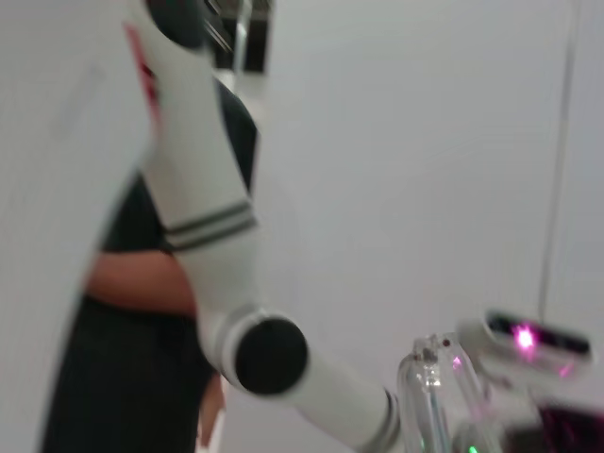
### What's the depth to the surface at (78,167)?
0.276 m

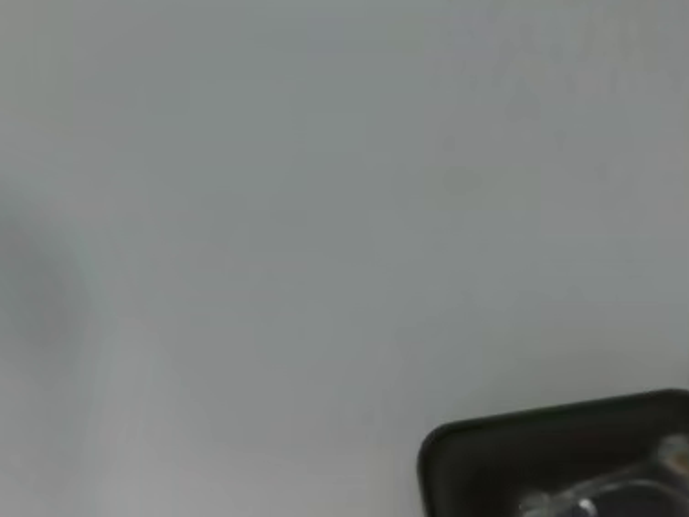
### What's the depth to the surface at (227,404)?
0.261 m

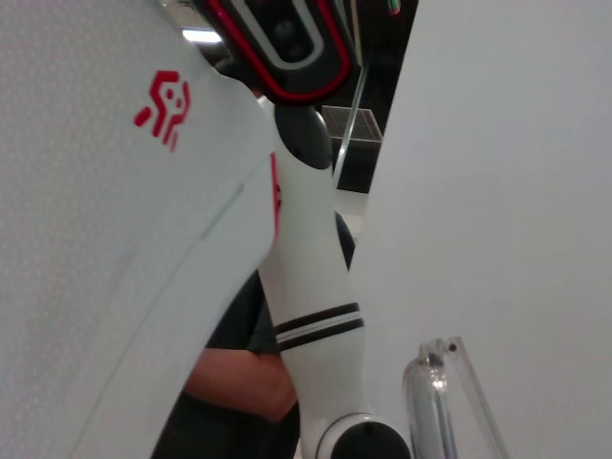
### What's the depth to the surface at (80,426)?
0.239 m

